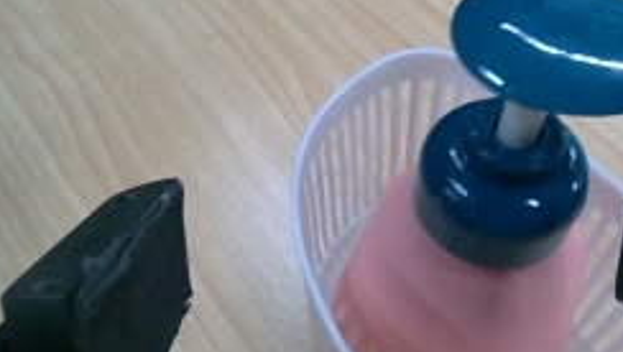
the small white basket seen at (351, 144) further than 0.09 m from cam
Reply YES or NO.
YES

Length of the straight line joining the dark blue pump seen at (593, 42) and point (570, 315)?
The distance is about 0.086 m.

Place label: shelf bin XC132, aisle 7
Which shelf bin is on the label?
XC132

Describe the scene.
A pink bottle with a dark blue pump top stands in a white slatted plastic basket. The basket is on a light surface with a wood-grain pattern. A black gripper finger with a worn, ragged edge shows at the lower left.

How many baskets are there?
Just one

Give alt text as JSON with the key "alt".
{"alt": "A pink bottle with a dark blue pump in a white slatted basket on a wood-grain surface"}

